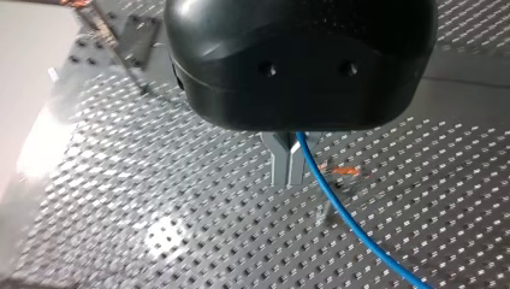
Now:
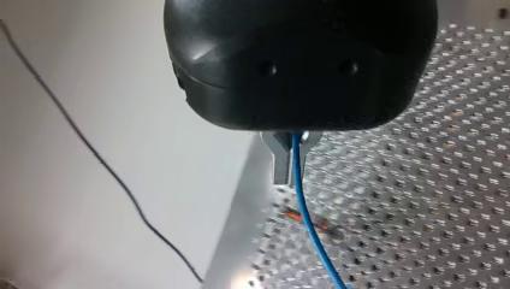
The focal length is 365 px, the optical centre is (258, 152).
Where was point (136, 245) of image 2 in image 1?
out of view
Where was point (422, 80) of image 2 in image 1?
[164, 135]
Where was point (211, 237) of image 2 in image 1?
out of view
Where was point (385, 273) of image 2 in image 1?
out of view
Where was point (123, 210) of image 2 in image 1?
out of view
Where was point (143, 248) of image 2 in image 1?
out of view
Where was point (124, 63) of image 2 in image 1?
out of view
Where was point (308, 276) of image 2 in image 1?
out of view
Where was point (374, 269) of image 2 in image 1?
out of view
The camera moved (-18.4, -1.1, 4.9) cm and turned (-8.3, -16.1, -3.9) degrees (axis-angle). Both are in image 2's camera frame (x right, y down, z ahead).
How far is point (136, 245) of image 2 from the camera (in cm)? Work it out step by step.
Match in image 1: out of view, so can't triangulate
Depth by eye ≈ 52.4 cm
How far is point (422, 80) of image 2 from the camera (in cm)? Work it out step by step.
Match in image 1: (164, 135)
Lens distortion: small
Corrected for the turn = (164, 135) rotated by (8.3, 16.1, 3.9) degrees = (271, 79)
Shift in x = 271 - 422 = -151 px
Pixels from centre = 271 - 258 = 13 px
Depth = (focal length · move right - pixels from centre · move ahead) / shift = (365 · (-18.4) - 13 · 4.9) / (-151) = (-6716 - 63.7) / (-151) = -6779.7 / (-151) = 44.9 cm
